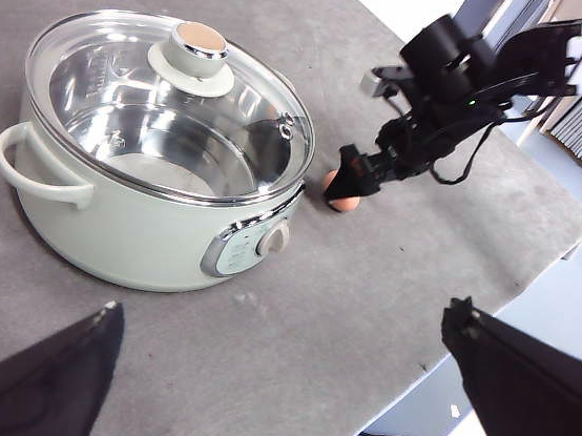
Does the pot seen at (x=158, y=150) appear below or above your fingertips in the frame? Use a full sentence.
The pot seen at (x=158, y=150) appears above the fingertips in the frame.
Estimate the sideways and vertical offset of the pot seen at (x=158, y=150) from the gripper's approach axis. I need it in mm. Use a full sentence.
The in-plane displacement from the gripper axis to the pot seen at (x=158, y=150) amounts to 140 millimetres left and 40 millimetres down.
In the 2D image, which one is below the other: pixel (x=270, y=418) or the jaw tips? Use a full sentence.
In the 2D image, pixel (x=270, y=418) is below the jaw tips.
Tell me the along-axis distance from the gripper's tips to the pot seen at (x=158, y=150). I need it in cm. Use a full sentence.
The fingertips would draw even with the pot seen at (x=158, y=150) after a forward move of 40.0 centimetres.
